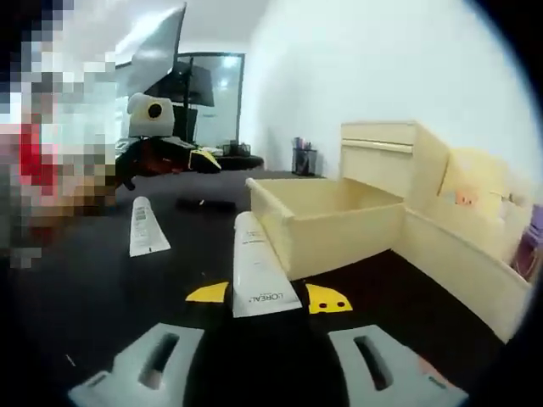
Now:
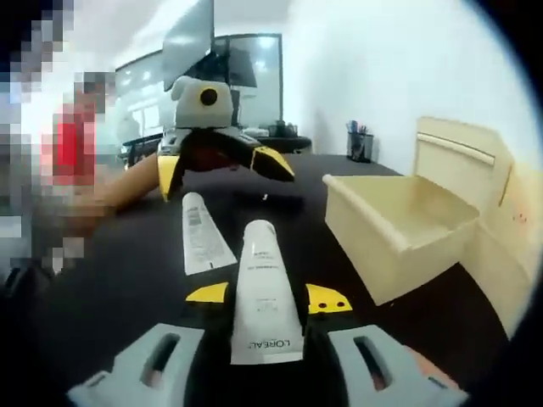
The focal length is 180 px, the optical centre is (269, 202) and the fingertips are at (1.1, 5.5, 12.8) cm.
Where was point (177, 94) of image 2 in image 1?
[131, 108]
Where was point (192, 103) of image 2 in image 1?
[141, 115]
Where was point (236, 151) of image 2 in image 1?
[177, 156]
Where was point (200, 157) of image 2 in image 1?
[148, 162]
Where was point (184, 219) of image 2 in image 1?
[133, 216]
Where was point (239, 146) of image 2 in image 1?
[179, 151]
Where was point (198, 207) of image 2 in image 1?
[145, 207]
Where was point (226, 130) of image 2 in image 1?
[169, 138]
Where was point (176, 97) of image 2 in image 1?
[130, 111]
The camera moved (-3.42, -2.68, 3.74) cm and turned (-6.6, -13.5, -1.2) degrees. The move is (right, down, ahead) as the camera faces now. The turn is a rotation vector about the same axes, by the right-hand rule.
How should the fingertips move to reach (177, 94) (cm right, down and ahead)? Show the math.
Match in image 1: (131, 108)
Lens distortion: too large to triangulate
Estimated depth ≈ 17.3 cm
Right of the camera ≈ -11.5 cm
Down from the camera ≈ -13.6 cm
From the fingertips = (right, down, depth) − fingertips = (-11.5, -13.6, 17.3) − (1.1, 5.5, 12.8) = (-12.6, -19.1, 4.5) cm
Between the fingers? no
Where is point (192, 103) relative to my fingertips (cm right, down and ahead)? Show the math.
Match in image 1: (141, 115)
Lens distortion: too large to triangulate
Estimated depth ≈ 17.1 cm
Right of the camera ≈ -9.0 cm
Down from the camera ≈ -11.6 cm
From the fingertips = (right, down, depth) − fingertips = (-9.0, -11.6, 17.1) − (1.1, 5.5, 12.8) = (-10.1, -17.1, 4.3) cm
Between the fingers? no
